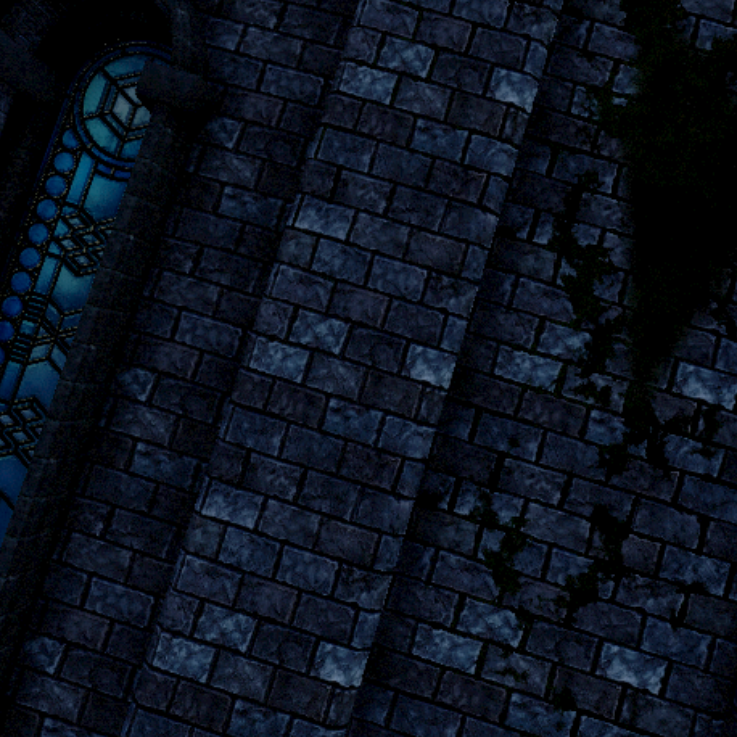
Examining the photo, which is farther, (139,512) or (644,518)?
(139,512)

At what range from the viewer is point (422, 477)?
2.86 m

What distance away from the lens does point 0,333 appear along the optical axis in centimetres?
356

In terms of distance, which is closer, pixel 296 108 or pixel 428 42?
pixel 428 42

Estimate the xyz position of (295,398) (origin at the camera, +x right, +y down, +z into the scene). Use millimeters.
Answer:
(-351, 134, 2622)

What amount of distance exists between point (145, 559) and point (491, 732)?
206cm

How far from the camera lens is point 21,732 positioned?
3114 mm

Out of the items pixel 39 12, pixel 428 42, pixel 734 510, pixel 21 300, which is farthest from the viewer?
pixel 21 300

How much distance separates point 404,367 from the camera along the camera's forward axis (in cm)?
256

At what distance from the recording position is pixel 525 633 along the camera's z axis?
283cm

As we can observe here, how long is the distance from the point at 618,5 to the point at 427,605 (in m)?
3.53

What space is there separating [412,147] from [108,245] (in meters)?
1.63

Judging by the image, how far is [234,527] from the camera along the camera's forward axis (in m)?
2.67

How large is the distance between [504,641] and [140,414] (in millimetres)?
2319

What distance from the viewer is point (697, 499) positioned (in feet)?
8.89

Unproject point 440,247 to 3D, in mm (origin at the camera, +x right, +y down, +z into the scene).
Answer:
(367, -620, 2525)

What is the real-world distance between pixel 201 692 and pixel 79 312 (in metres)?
2.33

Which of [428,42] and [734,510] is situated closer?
[428,42]

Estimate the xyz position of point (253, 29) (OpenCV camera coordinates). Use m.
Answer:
(-0.66, -1.97, 2.88)

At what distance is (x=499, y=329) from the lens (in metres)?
2.79

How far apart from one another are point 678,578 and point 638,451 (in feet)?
2.28

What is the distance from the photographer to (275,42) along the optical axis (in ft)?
9.41

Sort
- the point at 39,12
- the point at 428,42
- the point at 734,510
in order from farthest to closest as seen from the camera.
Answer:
the point at 39,12 > the point at 734,510 > the point at 428,42
